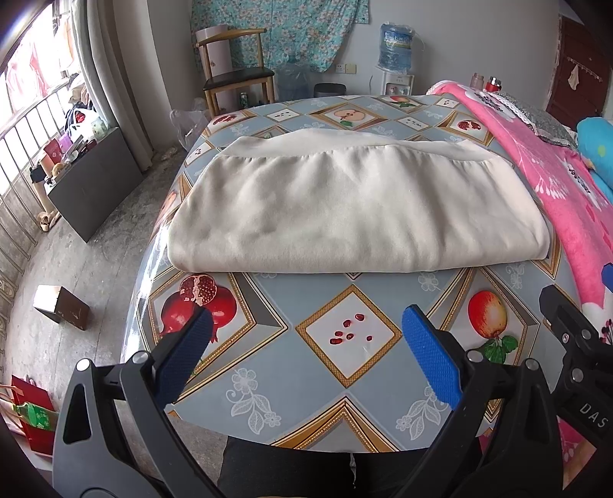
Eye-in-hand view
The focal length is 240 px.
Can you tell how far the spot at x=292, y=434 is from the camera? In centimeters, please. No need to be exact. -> ~14 cm
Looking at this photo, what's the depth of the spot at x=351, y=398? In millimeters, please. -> ~153 mm
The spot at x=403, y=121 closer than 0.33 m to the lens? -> no
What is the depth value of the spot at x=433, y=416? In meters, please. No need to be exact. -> ~0.13 m
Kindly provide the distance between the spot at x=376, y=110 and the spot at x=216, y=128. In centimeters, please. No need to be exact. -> ~38 cm
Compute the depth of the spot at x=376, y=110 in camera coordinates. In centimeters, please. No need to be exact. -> ~48 cm
